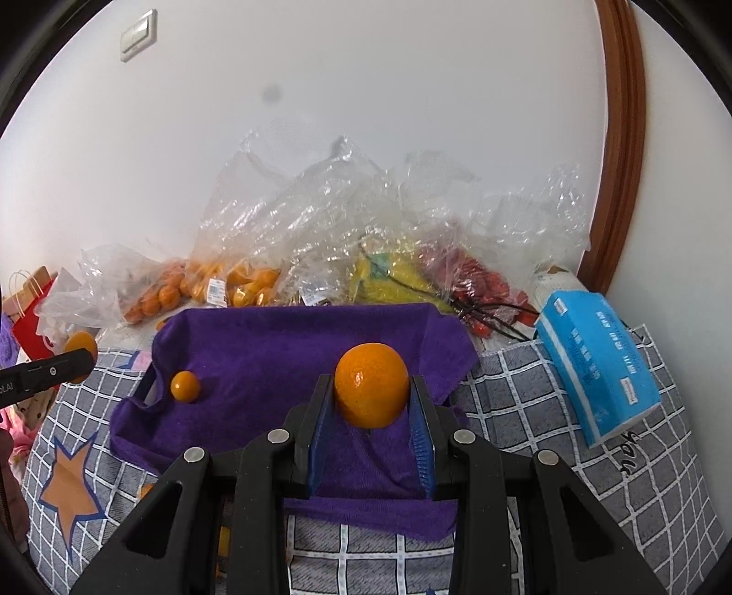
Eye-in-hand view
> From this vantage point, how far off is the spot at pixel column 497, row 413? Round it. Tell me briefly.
Roughly 23 centimeters from the viewpoint.
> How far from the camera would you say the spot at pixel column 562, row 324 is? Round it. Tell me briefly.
Estimated at 23 centimeters.
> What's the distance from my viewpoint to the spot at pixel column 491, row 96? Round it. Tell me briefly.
Around 28 centimeters.
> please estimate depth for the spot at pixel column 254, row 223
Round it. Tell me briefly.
Maybe 35 centimeters.
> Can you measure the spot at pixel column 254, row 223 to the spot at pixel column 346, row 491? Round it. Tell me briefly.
My estimate is 34 centimeters.
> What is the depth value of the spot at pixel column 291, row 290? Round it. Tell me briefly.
Roughly 34 centimeters from the viewpoint.
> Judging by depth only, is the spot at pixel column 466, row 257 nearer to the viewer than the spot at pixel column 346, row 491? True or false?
False.
